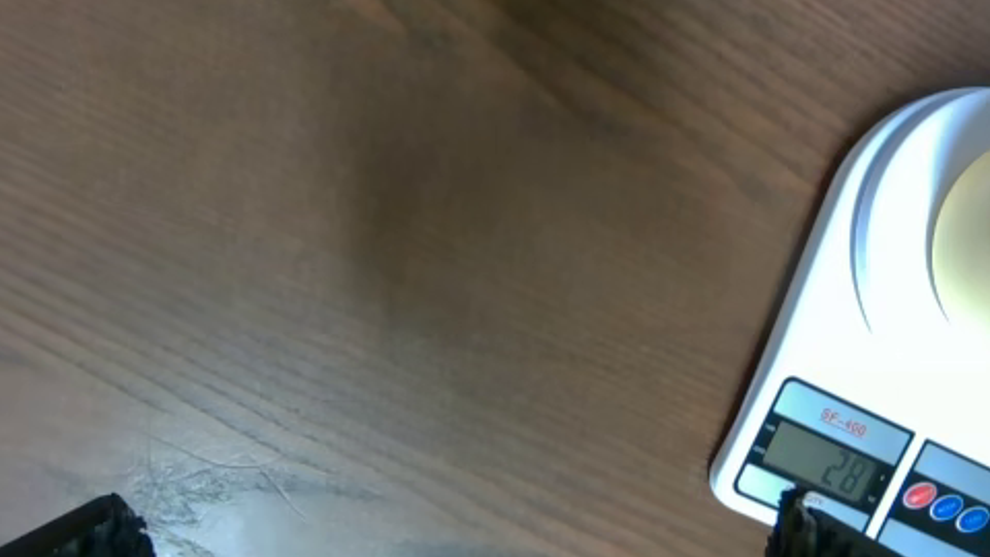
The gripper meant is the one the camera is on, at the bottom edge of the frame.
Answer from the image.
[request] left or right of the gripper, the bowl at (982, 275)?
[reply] Right
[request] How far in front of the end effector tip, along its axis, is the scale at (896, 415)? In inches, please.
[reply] Approx. 6.6 inches
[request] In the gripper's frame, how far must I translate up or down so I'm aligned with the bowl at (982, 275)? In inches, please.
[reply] Down: 0.8 inches
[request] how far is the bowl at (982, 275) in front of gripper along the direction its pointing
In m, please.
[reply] Approx. 0.151 meters
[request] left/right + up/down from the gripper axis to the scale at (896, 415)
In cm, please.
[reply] Right: 18.8 centimeters, then down: 9.5 centimeters
